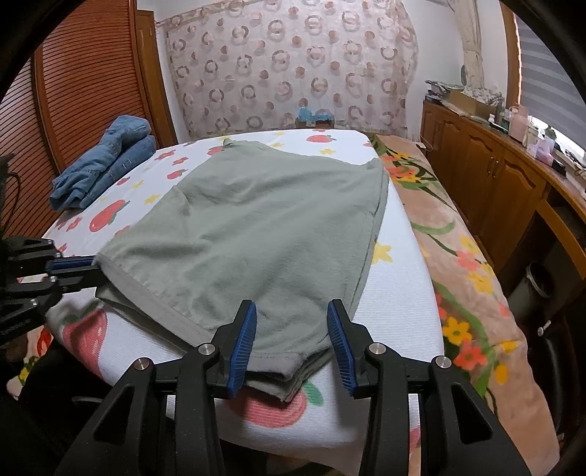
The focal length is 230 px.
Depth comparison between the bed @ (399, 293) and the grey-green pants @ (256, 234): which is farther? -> grey-green pants
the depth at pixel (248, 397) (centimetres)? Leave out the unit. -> 10.3
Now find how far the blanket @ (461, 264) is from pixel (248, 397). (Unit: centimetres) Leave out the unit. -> 56.1
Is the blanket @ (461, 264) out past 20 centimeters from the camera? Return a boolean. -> true
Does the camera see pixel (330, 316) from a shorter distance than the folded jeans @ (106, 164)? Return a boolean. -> true
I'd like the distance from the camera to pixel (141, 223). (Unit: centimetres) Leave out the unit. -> 18.3
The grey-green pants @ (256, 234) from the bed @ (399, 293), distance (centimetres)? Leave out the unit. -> 11.1
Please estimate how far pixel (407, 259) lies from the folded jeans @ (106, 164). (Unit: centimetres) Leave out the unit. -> 53.5
